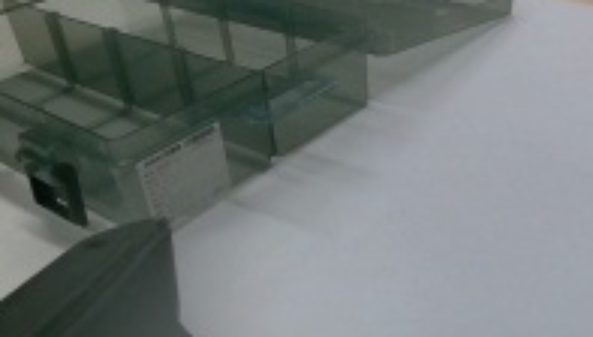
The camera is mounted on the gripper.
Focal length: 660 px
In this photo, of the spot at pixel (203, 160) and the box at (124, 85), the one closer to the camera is the spot at pixel (203, 160).
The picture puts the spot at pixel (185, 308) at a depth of 209 mm.
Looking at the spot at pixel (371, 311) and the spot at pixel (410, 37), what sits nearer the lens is the spot at pixel (371, 311).
